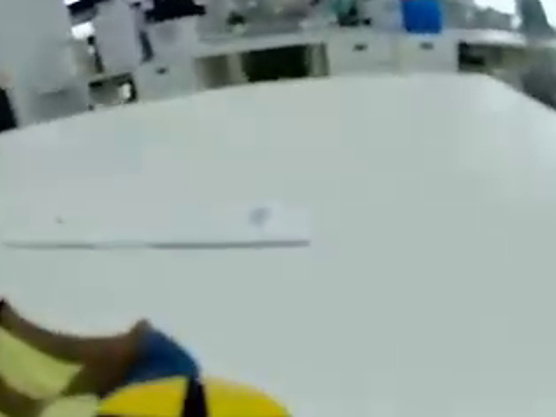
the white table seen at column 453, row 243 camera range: 22.0 cm
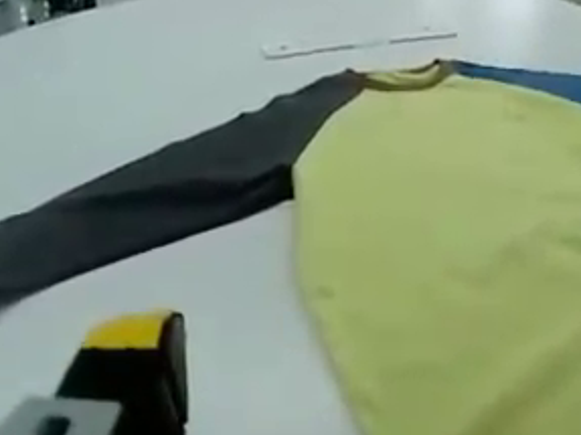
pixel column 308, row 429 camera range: 18.6 cm
